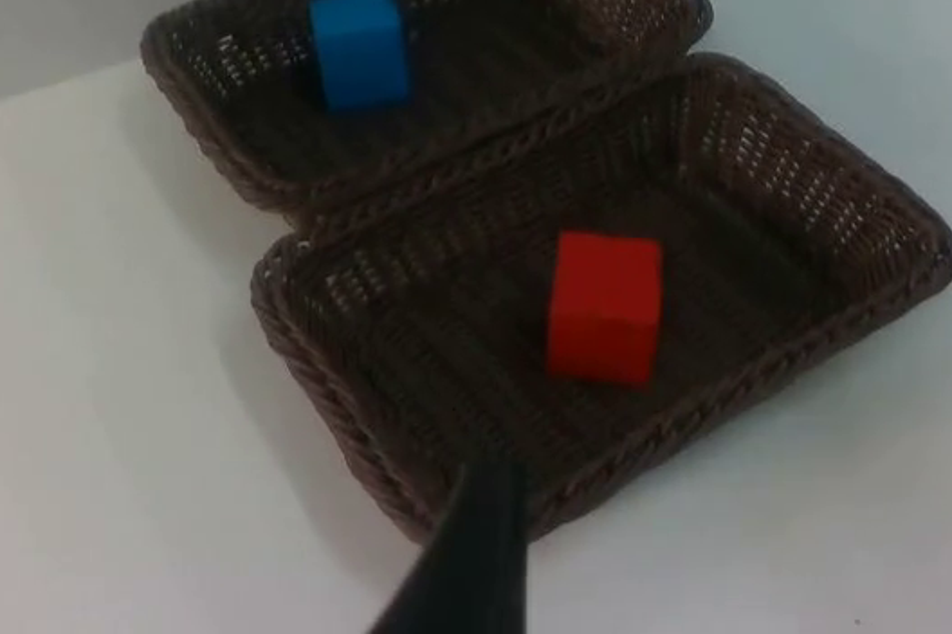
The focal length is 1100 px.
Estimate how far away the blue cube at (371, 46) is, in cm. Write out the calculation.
True size ≈ 5.1 cm
Endpoints: (317, 58), (405, 40)
Apparent size = sqrt((405 - 317)^2 + (58 - 40)^2) = 90 px
Depth = focal length * true size / apparent size = 1100 * 5.1 / 90 = 62.3 cm
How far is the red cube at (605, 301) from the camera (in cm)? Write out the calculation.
True size ≈ 6.8 cm
Endpoints: (597, 380), (612, 237)
Apparent size = sqrt((612 - 597)^2 + (380 - 237)^2) = 144 px
Depth = focal length * true size / apparent size = 1100 * 6.8 / 144 = 51.9 cm
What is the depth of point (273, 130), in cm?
64.9
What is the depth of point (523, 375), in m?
0.527
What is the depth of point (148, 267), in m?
0.602
